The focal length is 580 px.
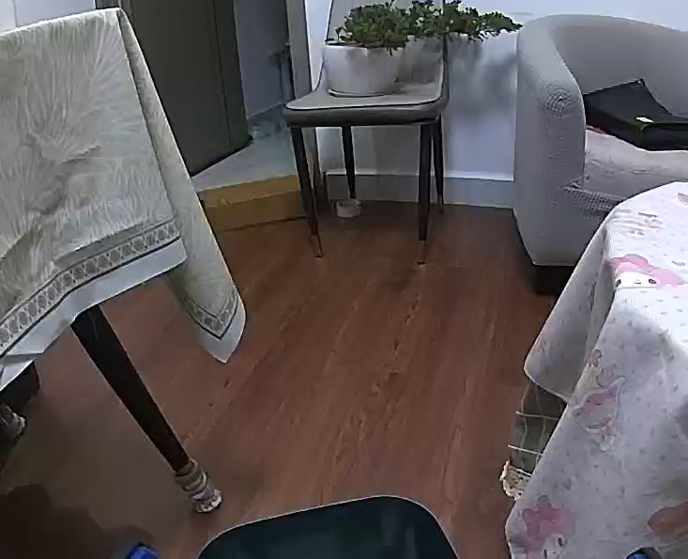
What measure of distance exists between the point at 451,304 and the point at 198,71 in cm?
190.9

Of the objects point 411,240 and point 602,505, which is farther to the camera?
point 411,240

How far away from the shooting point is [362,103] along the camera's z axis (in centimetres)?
144.3

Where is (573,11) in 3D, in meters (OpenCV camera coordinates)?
(0.669, -0.848, 1.533)

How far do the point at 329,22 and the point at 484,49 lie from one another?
48.4 centimetres

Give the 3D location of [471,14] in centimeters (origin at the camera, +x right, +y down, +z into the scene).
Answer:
(33.5, -75.3, 146.9)

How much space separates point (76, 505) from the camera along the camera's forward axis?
0.868 metres

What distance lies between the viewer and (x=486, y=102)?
176.0 cm

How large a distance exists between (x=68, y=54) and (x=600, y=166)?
103.4 centimetres

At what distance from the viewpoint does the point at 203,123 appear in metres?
2.702

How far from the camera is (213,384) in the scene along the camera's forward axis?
1.142 meters

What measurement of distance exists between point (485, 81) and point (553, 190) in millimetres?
703

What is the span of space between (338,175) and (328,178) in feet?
0.131

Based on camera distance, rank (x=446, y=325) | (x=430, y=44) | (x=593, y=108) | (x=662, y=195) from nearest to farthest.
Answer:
(x=662, y=195)
(x=446, y=325)
(x=593, y=108)
(x=430, y=44)

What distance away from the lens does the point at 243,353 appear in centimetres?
123.3

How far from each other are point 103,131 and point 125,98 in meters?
0.042

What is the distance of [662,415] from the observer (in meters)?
0.260

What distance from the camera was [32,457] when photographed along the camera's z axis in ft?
3.241

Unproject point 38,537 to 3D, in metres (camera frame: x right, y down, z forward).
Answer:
(-0.527, 0.407, 0.804)

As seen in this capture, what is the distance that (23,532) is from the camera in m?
0.816

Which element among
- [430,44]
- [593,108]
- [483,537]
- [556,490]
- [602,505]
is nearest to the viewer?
[602,505]

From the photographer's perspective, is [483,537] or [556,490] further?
[483,537]

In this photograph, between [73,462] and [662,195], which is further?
[73,462]
